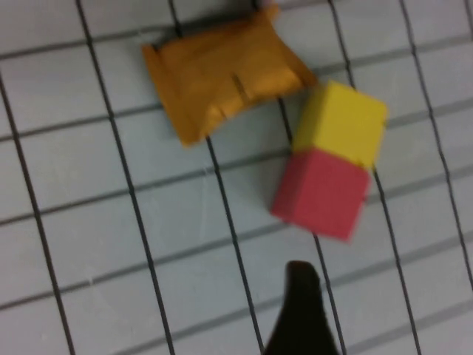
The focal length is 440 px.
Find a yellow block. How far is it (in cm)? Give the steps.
Location: (341, 122)
Edge pixels: (303, 113), (382, 133)
Size in the image = sqrt((382 - 303)^2 + (133 - 113)^2) = 81 px
Physical size: about 4.7 cm
Depth = focal length * physical size / size in the image = 440 * 4.7 / 81 = 25.5 cm
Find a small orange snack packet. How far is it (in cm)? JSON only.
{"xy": [222, 75], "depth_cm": 24.7}
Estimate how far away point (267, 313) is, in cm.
26.1
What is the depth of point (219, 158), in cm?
25.9
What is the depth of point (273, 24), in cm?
27.3
